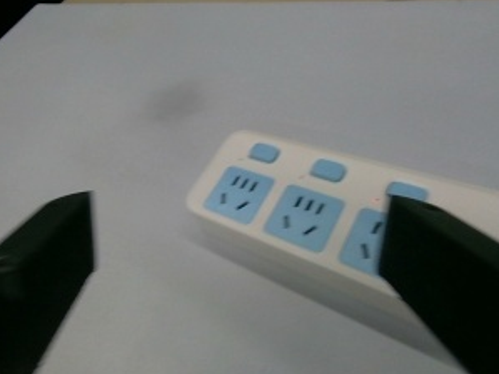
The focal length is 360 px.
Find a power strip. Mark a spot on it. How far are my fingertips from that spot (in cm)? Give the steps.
Where the fingertips would meet: pixel (228, 204), depth ≈ 11.2 cm
Power strip: pixel (289, 197), depth ≈ 20.6 cm
Ahead = object depth − fingertip depth = 20.6 − 11.2 = 9.4 cm
Right of the fingertips ≈ 4.2 cm
Down from the fingertips ≈ 0.2 cm
Distance = √(ahead² + right² + down²) = √(9.4² + 4.2² + 0.2²) = 10.3 cm
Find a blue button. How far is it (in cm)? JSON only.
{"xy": [329, 171], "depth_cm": 20.5}
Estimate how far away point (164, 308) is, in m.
0.22
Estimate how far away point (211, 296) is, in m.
0.22
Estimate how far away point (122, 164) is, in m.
0.31
